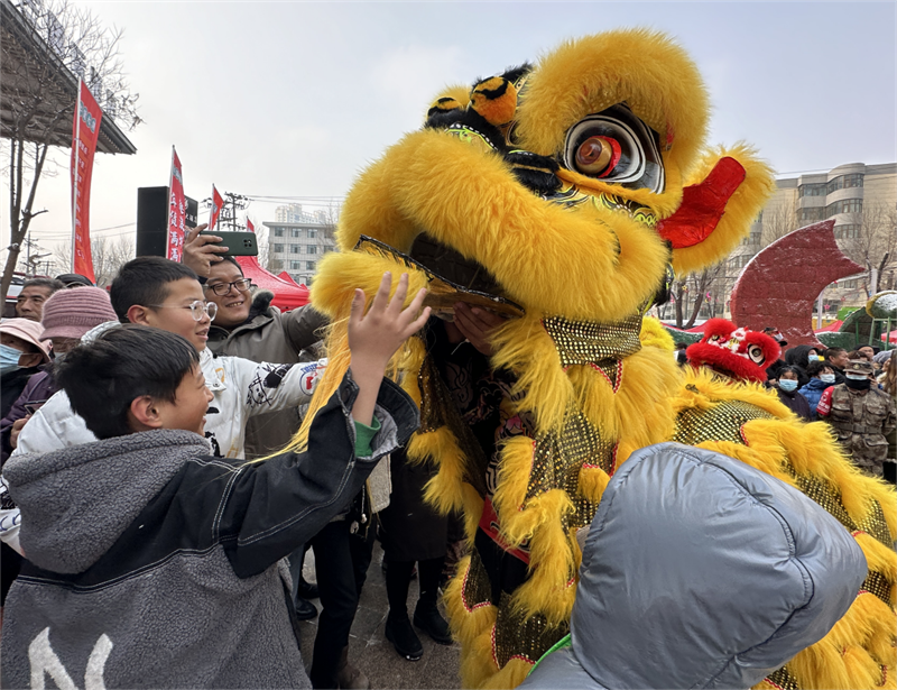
The boy with glasses near (222, 374) is roughly 0.4 m across.
Taking depth into account, the pink knit hat near (75, 312) and the boy with glasses near (222, 374) are 0.6 m apart.
